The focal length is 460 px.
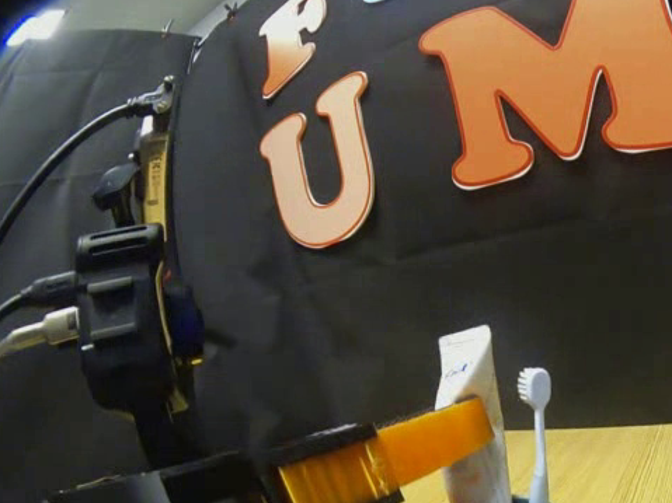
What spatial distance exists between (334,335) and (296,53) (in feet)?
1.870

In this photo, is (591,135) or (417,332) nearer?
(591,135)

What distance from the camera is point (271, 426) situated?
768mm

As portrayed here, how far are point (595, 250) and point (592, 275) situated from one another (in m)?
0.035

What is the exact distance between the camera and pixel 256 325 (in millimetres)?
820

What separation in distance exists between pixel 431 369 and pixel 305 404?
25.8 cm

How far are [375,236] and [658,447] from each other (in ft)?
1.651

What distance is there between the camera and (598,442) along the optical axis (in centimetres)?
41.6

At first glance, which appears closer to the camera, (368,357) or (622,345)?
(622,345)

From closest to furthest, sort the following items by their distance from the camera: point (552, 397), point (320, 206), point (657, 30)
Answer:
point (657, 30) < point (552, 397) < point (320, 206)

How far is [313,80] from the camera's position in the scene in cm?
72.9

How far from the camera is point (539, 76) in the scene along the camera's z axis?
0.466 m

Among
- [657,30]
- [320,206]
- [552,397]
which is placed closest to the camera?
[657,30]

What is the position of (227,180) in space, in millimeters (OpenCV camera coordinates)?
(-226, -165, 873)

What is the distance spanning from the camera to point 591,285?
0.457m

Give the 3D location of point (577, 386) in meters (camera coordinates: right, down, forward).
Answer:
(0.302, 0.193, 0.483)

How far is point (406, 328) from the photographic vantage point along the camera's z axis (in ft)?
2.135

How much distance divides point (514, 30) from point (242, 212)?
1.849 ft

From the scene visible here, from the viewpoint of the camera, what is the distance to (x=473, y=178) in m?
0.547

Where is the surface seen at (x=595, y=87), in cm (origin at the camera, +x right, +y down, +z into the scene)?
(25.9, -23.0, 42.2)

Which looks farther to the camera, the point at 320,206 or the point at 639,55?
the point at 320,206

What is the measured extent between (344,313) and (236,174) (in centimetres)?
38.4

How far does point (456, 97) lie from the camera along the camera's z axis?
1.801ft
